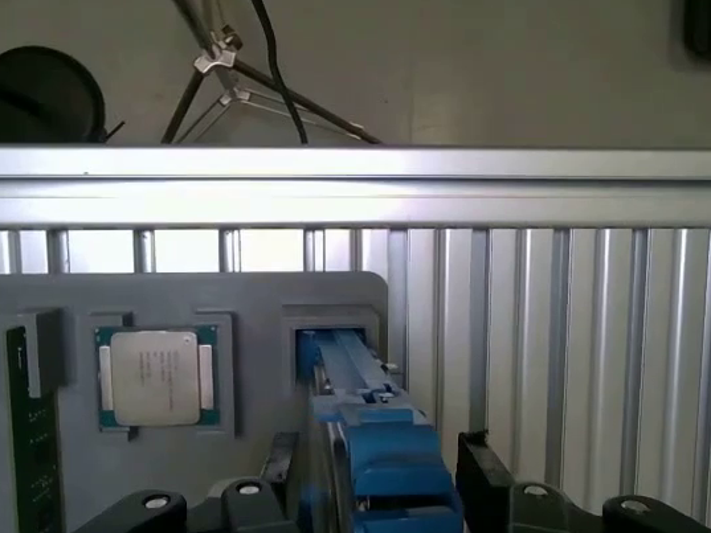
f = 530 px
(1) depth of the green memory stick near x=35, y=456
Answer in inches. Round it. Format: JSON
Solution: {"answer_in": 8}
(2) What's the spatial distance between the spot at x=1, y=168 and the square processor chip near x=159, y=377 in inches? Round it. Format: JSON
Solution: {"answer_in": 5}
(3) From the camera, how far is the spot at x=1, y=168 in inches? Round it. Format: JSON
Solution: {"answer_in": 9}
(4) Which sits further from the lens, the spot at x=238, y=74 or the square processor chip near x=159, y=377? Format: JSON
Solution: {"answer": "spot at x=238, y=74"}
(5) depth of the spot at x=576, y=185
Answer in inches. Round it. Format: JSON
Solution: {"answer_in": 10}
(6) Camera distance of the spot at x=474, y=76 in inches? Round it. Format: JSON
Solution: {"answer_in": 42}
